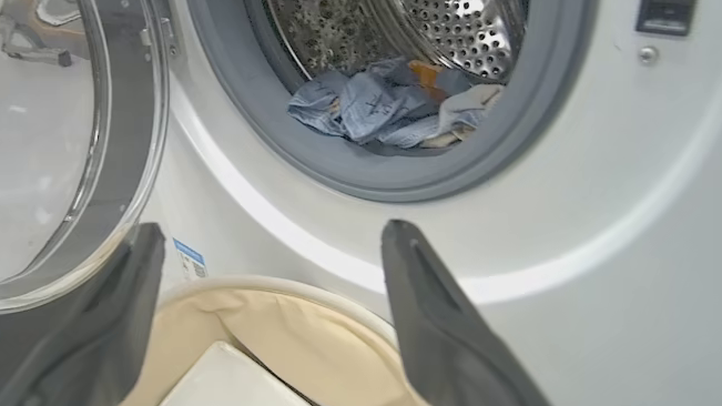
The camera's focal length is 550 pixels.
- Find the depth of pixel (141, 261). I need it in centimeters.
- 9.2 cm or so.
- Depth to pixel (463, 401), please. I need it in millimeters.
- Around 81 mm.
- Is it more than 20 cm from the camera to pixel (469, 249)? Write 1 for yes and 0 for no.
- 1
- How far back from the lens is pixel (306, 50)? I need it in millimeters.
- I'd say 576 mm.
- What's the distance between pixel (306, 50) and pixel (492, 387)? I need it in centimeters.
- 53.7 cm or so.
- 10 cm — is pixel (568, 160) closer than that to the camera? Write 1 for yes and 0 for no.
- 0
